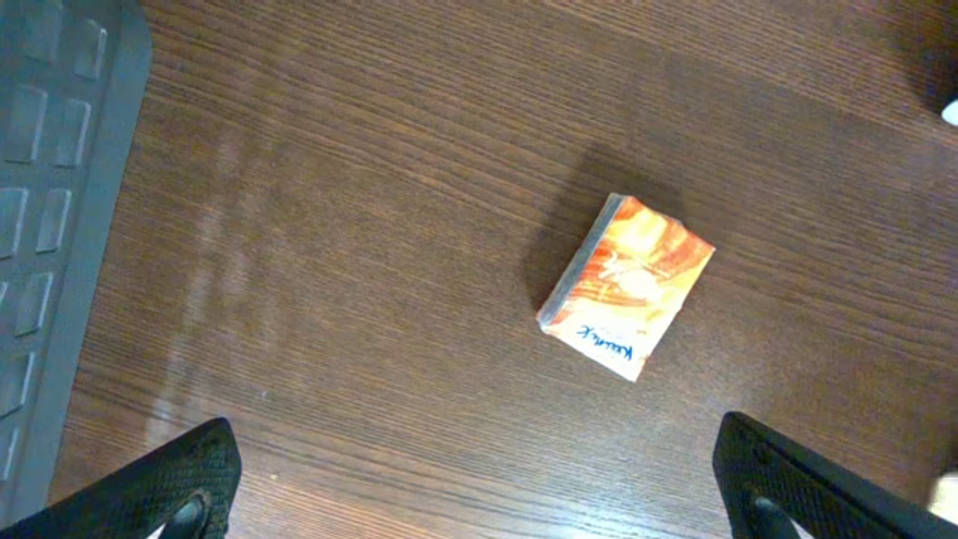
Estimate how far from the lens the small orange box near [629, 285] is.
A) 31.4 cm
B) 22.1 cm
B
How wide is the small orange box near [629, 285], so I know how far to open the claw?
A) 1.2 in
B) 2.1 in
B
